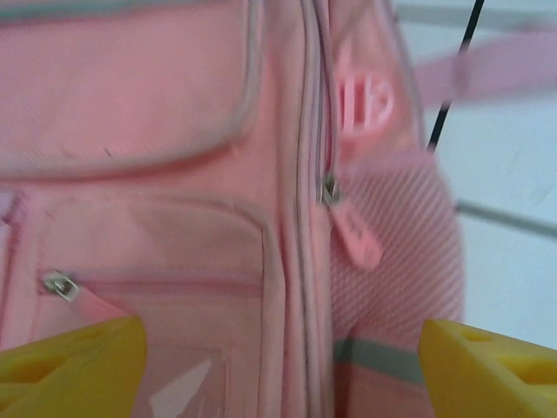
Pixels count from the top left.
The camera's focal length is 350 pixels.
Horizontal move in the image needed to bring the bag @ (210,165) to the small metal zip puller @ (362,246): right.
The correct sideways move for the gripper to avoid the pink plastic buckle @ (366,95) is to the left.
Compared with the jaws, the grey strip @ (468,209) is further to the right in the image.
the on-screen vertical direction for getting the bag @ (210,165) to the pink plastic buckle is up
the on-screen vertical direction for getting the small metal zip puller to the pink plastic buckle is up
